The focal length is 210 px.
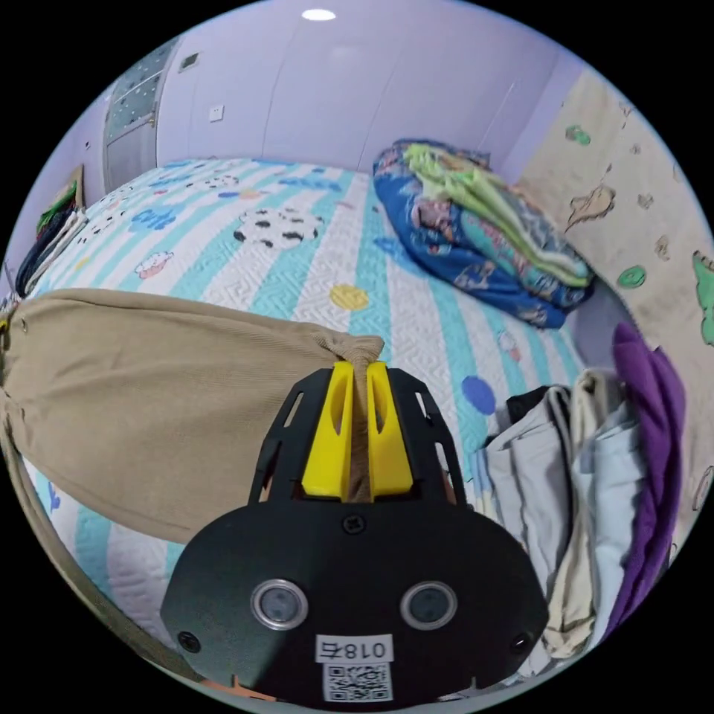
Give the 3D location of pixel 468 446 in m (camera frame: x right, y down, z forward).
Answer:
(0.136, 0.104, 0.228)

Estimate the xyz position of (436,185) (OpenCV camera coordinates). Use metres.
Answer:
(0.152, -0.347, 0.306)

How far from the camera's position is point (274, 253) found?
30.7 cm

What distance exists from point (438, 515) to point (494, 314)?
19.17 inches

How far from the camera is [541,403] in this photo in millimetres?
181

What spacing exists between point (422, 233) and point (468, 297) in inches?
6.86

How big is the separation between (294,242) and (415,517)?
1.361ft

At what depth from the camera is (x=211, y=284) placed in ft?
0.796

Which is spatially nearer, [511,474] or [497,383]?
[511,474]

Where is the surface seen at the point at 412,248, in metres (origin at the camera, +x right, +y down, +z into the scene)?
(0.107, -0.231, 0.377)

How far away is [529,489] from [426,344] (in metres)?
0.226

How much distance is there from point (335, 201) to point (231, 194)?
1.014 ft

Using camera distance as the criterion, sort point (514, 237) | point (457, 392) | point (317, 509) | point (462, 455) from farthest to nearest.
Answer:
point (514, 237)
point (457, 392)
point (462, 455)
point (317, 509)

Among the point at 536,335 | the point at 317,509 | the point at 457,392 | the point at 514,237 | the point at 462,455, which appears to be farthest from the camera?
the point at 536,335

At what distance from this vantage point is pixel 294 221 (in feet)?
1.241

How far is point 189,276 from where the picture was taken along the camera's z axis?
23.8cm

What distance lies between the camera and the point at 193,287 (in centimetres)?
23.1

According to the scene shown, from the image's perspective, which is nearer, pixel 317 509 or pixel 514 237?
pixel 317 509

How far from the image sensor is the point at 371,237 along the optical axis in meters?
0.422

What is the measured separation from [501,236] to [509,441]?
1.229ft

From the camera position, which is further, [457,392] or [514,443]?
[457,392]

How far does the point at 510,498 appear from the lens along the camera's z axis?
0.156m

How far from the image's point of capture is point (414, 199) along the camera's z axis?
0.342 metres
